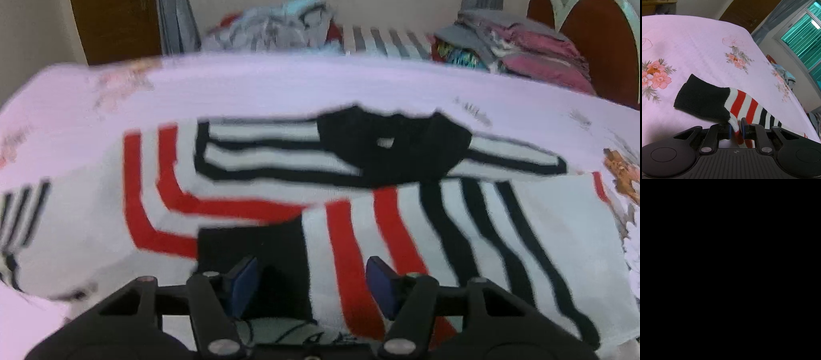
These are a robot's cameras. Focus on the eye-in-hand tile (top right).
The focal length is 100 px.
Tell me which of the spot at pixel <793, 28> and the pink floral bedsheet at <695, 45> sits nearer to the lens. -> pink floral bedsheet at <695, 45>
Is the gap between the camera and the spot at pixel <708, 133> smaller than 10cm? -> Yes.
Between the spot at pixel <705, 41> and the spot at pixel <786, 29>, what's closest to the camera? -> spot at pixel <705, 41>
